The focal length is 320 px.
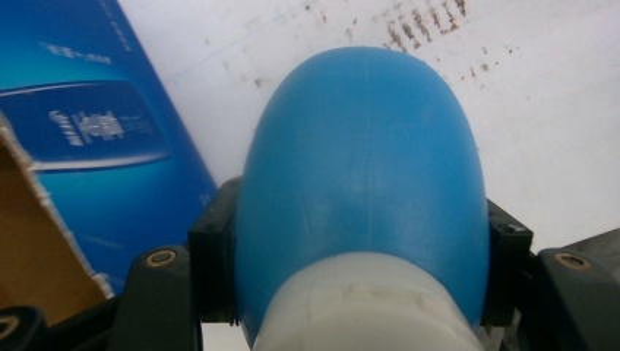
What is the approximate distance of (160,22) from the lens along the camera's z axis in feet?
0.931

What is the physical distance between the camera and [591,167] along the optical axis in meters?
0.278

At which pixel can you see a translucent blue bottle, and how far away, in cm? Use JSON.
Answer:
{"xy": [361, 182], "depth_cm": 7.0}

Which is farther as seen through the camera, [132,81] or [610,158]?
[610,158]

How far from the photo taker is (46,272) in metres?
0.226

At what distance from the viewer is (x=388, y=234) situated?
2.62 inches

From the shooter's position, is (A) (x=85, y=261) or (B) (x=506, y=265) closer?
(B) (x=506, y=265)

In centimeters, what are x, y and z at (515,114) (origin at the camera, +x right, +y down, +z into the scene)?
(17.8, -5.3, 27.4)

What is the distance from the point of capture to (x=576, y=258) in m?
0.067

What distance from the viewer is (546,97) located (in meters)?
0.268

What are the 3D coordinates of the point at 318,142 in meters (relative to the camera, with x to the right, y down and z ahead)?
(0.002, -0.008, 0.074)

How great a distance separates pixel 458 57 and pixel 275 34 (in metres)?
0.158

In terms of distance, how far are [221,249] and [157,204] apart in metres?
0.174

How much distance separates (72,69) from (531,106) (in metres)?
0.348

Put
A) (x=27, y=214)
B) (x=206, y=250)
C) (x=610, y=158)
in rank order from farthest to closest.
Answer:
(x=610, y=158) > (x=27, y=214) > (x=206, y=250)

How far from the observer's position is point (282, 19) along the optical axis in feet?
0.896

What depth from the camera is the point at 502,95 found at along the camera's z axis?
271 mm

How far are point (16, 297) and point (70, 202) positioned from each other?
0.109 meters
